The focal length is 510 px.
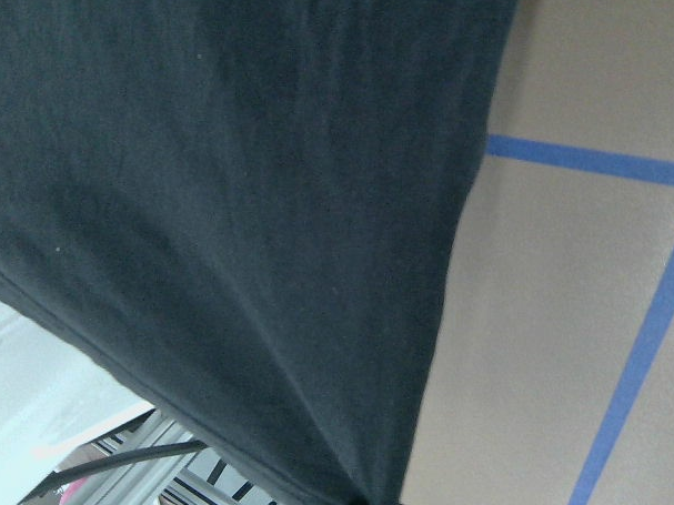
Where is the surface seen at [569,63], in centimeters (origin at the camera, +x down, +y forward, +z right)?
(-7.1, 19.4, 8.7)

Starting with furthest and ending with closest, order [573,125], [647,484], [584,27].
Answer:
[647,484] → [573,125] → [584,27]

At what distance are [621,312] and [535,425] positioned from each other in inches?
4.01

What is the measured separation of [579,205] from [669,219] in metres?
0.033

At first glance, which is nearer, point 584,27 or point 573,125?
point 584,27

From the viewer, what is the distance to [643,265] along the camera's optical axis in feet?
0.724

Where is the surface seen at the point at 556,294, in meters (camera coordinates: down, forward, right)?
(0.021, 0.251, 0.107)

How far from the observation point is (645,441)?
0.272 meters

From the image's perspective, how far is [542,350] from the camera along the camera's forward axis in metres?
0.274

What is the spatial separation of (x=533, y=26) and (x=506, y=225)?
0.089 metres

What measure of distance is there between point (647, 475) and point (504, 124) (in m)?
0.215

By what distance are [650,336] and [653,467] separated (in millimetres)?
93

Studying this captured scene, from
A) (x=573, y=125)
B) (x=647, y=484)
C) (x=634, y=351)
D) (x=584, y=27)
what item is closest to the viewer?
(x=584, y=27)

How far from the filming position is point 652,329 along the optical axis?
235mm

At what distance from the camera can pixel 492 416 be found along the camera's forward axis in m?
0.322

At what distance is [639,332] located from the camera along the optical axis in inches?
9.42

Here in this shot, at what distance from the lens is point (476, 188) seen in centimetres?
24.2

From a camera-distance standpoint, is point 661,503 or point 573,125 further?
point 661,503

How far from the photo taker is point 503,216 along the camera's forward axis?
24.4 cm

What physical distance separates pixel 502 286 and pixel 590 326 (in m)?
0.045

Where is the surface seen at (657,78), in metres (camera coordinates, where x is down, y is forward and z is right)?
(-0.062, 0.182, 0.113)

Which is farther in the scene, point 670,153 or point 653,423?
point 653,423

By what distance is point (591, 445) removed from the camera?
0.292 meters
